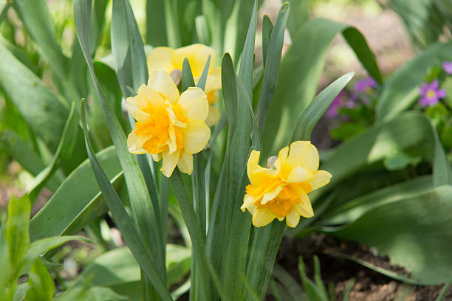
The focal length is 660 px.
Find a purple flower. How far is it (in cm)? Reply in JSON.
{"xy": [430, 94], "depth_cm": 74.9}
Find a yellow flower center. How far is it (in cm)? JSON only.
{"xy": [281, 198], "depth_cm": 44.4}
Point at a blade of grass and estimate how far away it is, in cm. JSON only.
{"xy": [58, 154], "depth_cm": 59.7}
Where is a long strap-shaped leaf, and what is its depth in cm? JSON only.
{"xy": [308, 76], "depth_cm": 70.2}
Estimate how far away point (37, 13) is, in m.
0.65
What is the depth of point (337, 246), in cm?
72.8
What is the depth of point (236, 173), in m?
0.50
